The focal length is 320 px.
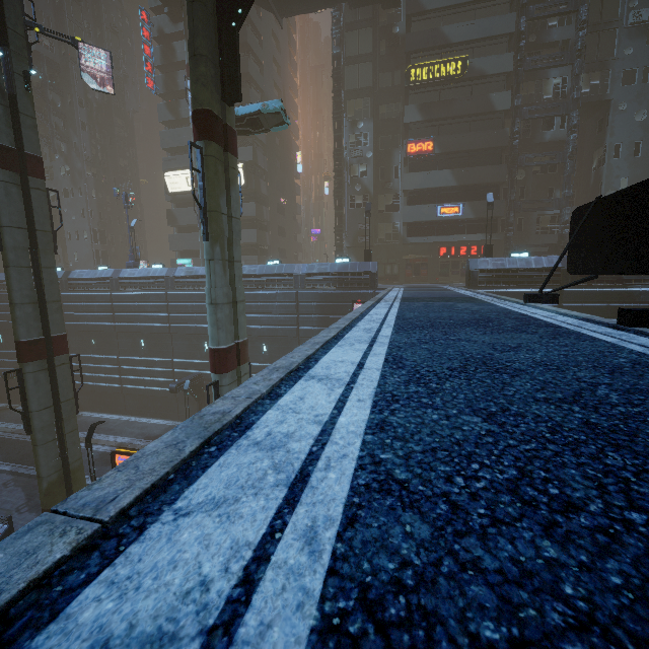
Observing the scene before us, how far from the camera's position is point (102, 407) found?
32.2m

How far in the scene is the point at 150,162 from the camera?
7894 cm

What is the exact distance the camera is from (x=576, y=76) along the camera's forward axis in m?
27.9

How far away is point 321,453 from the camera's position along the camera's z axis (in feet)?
5.45

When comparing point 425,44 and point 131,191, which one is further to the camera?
point 131,191

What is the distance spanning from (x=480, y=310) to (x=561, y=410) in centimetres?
634

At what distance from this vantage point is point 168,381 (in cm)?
2959

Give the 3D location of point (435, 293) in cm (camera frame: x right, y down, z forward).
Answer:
(537, -150, 1570)

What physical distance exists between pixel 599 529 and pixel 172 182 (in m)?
45.7

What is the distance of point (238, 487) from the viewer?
4.62 ft

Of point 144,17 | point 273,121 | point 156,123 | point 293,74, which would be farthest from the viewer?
point 156,123

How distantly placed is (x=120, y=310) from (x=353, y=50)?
33.8 m

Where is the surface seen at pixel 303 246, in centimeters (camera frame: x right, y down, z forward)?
(-424, -1582, 6619)

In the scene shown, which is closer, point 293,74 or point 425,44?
point 425,44

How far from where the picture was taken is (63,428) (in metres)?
17.8

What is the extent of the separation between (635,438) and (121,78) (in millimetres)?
72015

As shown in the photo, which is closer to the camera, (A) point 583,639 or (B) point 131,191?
(A) point 583,639

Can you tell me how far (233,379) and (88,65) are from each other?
58.6 metres

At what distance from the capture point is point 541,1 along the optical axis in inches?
1144

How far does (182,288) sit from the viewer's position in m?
28.4

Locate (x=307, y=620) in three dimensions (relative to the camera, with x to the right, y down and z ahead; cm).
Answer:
(-4, 78, 86)

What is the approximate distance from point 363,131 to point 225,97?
2416cm

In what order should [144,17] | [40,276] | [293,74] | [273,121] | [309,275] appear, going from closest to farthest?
[40,276]
[273,121]
[309,275]
[144,17]
[293,74]
